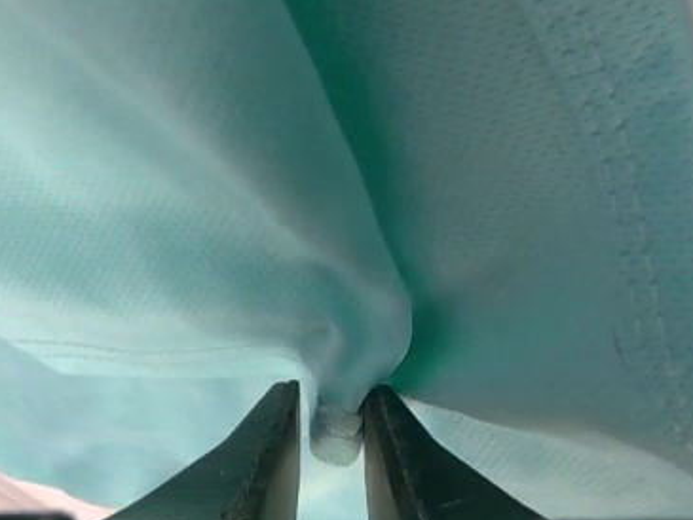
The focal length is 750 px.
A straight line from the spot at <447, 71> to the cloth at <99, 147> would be 62 mm long.
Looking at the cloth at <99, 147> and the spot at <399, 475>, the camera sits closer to the spot at <399, 475>.
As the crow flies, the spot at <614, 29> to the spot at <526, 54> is 10 mm.
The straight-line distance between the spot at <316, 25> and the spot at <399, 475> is 62 mm.
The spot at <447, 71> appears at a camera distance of 99 mm.
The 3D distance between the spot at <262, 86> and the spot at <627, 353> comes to 68 mm.
